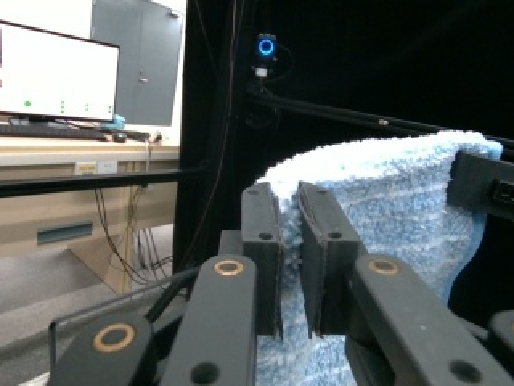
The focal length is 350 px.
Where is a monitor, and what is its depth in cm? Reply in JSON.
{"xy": [31, 73], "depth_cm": 141.5}
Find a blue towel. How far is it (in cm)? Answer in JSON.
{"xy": [386, 176], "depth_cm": 13.6}
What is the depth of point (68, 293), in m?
1.618
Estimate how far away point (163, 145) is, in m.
1.630
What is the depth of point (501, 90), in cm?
89.9
